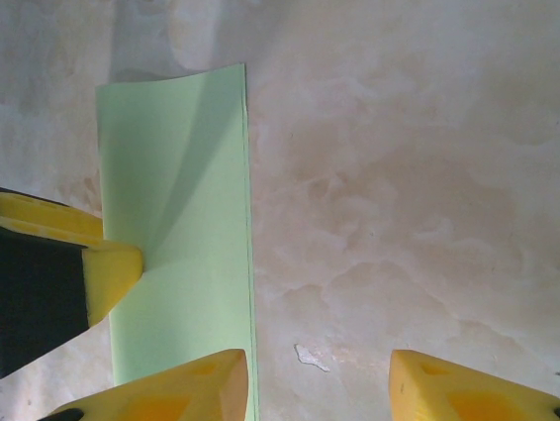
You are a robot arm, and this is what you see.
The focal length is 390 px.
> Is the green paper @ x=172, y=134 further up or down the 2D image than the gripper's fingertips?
up
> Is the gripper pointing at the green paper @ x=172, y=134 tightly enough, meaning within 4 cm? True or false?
false
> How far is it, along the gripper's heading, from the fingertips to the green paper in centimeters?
12.1 cm
